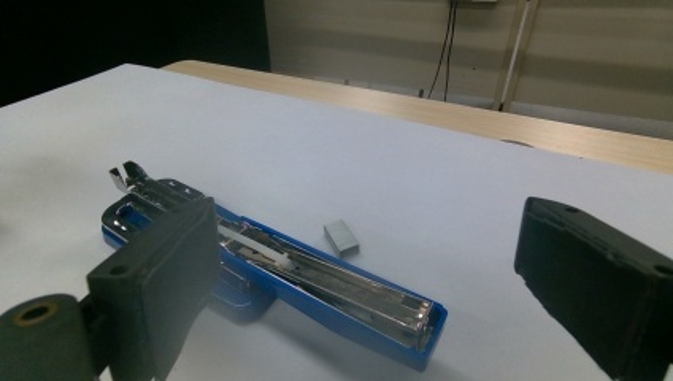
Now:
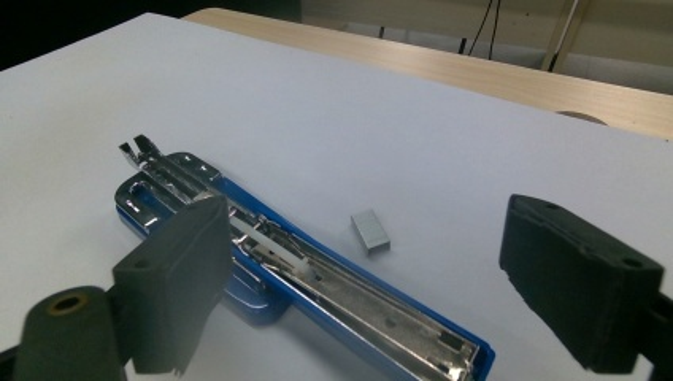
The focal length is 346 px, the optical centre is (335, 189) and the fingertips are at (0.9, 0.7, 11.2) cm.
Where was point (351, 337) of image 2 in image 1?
[328, 310]
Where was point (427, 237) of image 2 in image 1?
[392, 240]
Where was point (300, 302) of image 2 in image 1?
[284, 289]
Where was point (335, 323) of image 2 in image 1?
[315, 300]
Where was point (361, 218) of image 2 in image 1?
[333, 227]
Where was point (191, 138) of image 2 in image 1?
[173, 168]
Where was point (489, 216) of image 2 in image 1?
[446, 222]
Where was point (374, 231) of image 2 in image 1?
[345, 237]
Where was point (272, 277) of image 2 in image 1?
[258, 270]
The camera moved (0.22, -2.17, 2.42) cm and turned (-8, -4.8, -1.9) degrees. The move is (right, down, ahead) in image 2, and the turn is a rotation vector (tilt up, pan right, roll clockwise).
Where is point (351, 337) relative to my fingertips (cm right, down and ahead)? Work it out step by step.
Match in image 1: (328, 310)
Lens distortion: small
Without the rotation = (328, 310) rotated by (8, 4.8, 1.9) degrees = (354, 258)
Shift in y = 258 - 337 = -79 px
Pixels from centre = 258 - 189 = 69 px
Depth = (focal length * move down - pixels from centre * move ahead) / shift = (346 * (-2.17) - 69 * 2.42) / (-79) = (-750.82 - 166.98) / (-79) = -917.8 / (-79) = 11.6 cm
Right of the camera = (x - centre x) * depth / focal length = (351 - 335) * 11.6 / 346 = 0.5 cm
Down from the camera = (y - centre y) * depth / focal length = (337 - 189) * 11.6 / 346 = 5.0 cm
Offset = (right, down, depth) - fingertips = (0.5, 5.0, 11.6) - (0.9, 0.7, 11.2) = (-0.4, 4.3, 0.4) cm
If I closed now, would that point be between the fingertips? no
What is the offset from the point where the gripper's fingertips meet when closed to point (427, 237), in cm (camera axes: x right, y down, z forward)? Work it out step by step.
Match in image 1: (392, 240)
Lens distortion: small
Without the rotation = (392, 240) rotated by (8, 4.8, 1.9) degrees = (421, 194)
Shift in y = 194 - 237 = -43 px
Pixels from centre = 194 - 189 = 5 px
Depth = (focal length * move down - pixels from centre * move ahead) / shift = (346 * (-2.17) - 5 * 2.42) / (-43) = (-750.82 - 12.1) / (-43) = -762.92 / (-43) = 17.7 cm
Right of the camera = (x - centre x) * depth / focal length = (427 - 335) * 17.7 / 346 = 4.7 cm
Down from the camera = (y - centre y) * depth / focal length = (237 - 189) * 17.7 / 346 = 2.5 cm
Offset = (right, down, depth) - fingertips = (4.7, 2.5, 17.7) - (0.9, 0.7, 11.2) = (3.8, 1.8, 6.5) cm
If I closed now, would that point be between the fingertips? no
